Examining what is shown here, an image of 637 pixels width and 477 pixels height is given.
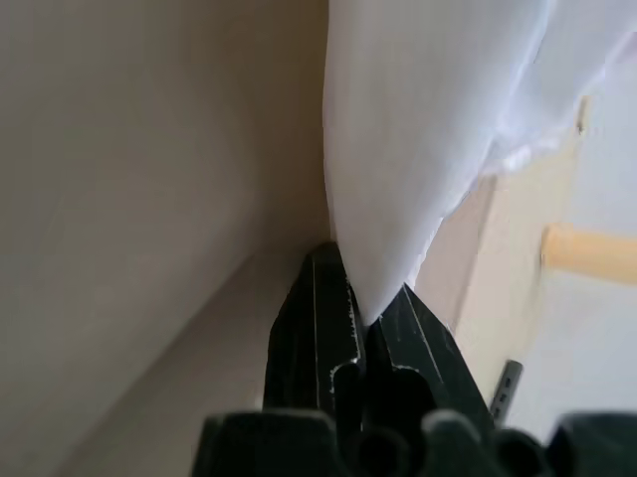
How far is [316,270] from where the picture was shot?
0.071 metres

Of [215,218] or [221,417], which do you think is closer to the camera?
[221,417]

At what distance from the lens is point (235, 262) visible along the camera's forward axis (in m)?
0.076

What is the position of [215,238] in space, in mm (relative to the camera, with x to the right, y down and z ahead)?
(-18, 1, 72)

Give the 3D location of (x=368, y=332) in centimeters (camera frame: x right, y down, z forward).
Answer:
(0.9, 1.5, 6.3)

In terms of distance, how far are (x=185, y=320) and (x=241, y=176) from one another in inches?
1.11

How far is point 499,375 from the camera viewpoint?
42.9 cm

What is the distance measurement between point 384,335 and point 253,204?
0.034 meters

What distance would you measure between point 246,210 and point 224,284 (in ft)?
0.049

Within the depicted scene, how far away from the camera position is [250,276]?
0.079 metres

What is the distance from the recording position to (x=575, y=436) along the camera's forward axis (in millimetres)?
49

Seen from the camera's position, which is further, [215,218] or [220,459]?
[215,218]

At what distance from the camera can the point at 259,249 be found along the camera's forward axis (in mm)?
80

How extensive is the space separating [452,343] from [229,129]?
51mm

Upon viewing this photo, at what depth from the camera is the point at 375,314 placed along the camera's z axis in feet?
0.210

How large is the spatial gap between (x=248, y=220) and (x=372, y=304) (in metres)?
0.029

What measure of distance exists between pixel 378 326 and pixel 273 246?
3.0 centimetres

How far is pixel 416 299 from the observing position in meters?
0.067

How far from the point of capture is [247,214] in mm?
76

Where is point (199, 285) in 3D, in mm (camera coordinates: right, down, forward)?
(-21, 9, 72)
